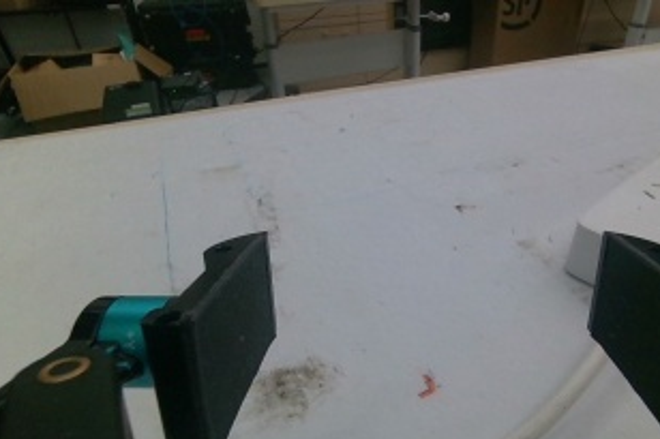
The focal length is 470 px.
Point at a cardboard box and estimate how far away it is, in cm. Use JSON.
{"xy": [526, 28], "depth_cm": 249.0}
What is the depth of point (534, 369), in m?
0.188
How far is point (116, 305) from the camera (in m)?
0.080
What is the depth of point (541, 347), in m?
0.198
